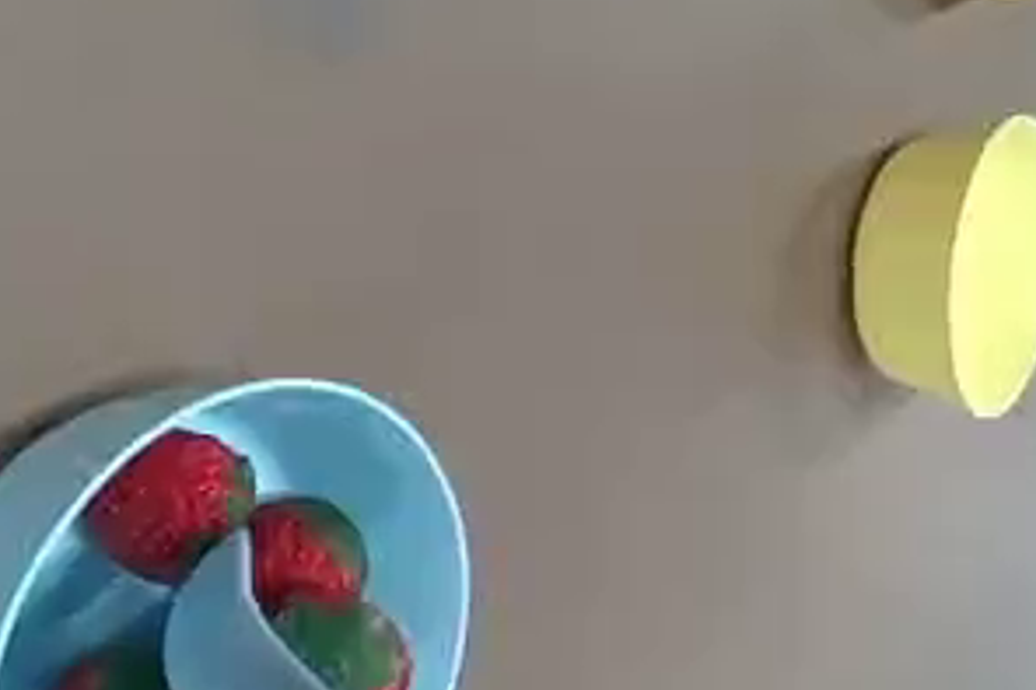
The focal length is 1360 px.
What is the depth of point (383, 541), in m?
0.309
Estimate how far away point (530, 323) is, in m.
0.385
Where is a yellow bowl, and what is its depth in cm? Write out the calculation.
Position in the image: (957, 239)
Opposite edges: (957, 131), (957, 401)
Apparent size = 401 - 131 = 270 px
Physical size ≈ 10.1 cm
Distance from the camera = focal length * physical size / apparent size = 1360 * 10.1 / 270 = 50.9 cm
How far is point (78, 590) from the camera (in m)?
0.276
